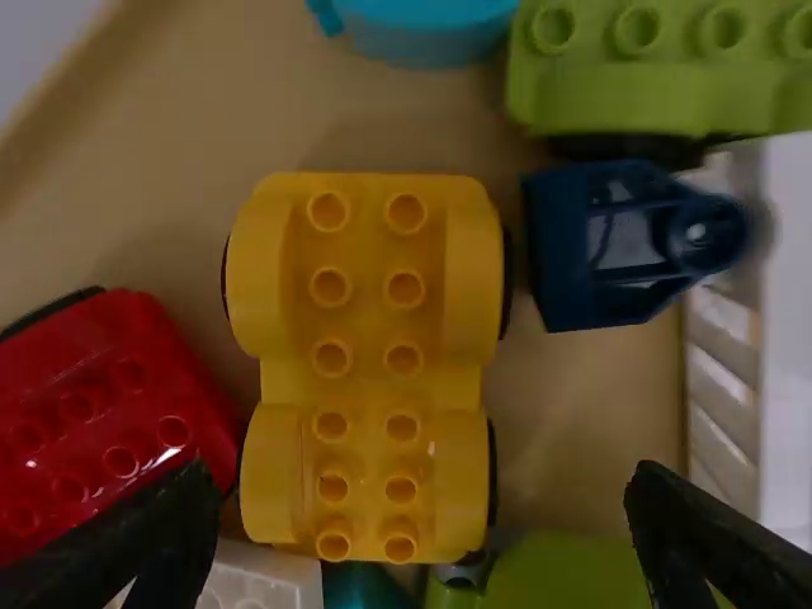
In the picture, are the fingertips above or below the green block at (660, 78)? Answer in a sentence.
In the picture, the fingertips are below the green block at (660, 78).

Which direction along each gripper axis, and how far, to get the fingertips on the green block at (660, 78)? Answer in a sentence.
To land the fingertips on the green block at (660, 78), translate the gripper 1.9 inches right, 2.8 inches up and 1.5 inches forward.

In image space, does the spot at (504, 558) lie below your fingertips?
Yes.

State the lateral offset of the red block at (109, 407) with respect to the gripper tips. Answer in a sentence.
The arm's lateral step to align the jaws with the red block at (109, 407) is 2.9 inches left.

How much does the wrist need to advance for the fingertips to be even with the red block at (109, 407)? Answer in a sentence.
Only counting the approach direction, the red block at (109, 407) is forward of the fingertip plane by 1.0 inches.

